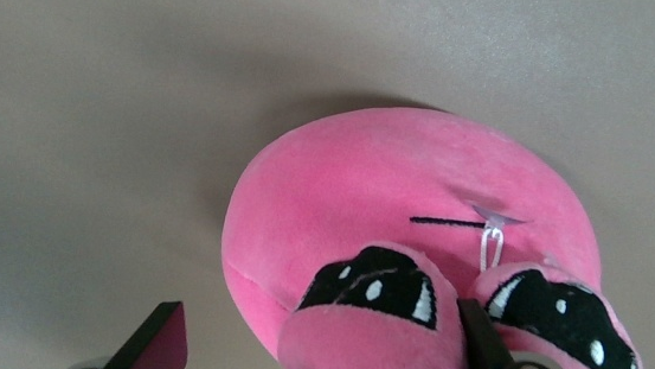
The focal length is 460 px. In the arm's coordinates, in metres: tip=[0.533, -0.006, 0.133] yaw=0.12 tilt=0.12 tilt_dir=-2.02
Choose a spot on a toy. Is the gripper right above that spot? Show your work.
Toy: pixel (376, 216)
Spot straight below the gripper: (320, 309)
Error right in the picture: about 0.020 m
Error up in the picture: about 0.028 m
Picture right, in the arm's axes = (cos(yaw), sin(yaw)) = (cos(0.12), sin(0.12)) = (0.993, 0.120)
Picture up, in the arm's axes = (-sin(yaw), cos(yaw)) = (-0.120, 0.993)
Move = error right * picture right + error up * picture up = 0.020 * (0.993, 0.120) + 0.028 * (-0.120, 0.993) = (0.017, 0.030) m
Target = tip + move = (0.533, -0.006) + (0.017, 0.030) = (0.550, 0.024) m
Length of the move = sqrt(0.017^2 + 0.030^2) = 0.034 m
Lined up (within 0.02 m)? 0.034 >= 0.02, so no
